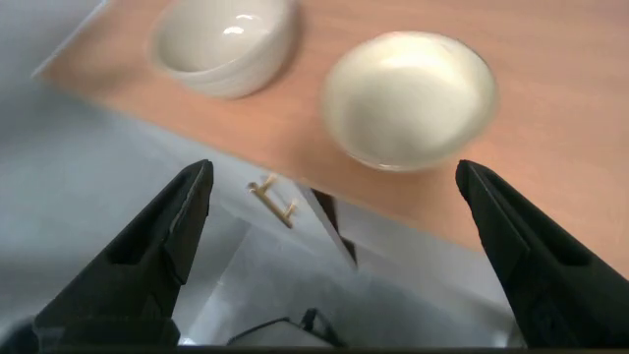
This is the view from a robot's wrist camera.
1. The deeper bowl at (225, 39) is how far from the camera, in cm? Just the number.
36.6
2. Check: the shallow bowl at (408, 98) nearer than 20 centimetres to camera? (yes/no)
No.
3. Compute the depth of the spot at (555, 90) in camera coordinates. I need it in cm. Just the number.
28.4
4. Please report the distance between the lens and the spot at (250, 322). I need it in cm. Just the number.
101.7
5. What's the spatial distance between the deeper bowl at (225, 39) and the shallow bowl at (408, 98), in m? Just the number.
0.216
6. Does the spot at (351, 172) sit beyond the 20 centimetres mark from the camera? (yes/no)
Yes.
